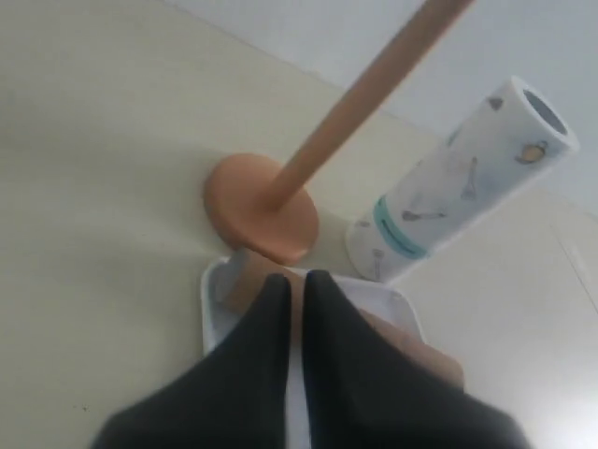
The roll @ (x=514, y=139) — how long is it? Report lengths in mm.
approximately 246 mm
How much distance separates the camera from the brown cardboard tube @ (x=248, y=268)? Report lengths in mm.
approximately 354 mm
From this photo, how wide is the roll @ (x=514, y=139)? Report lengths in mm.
approximately 76 mm
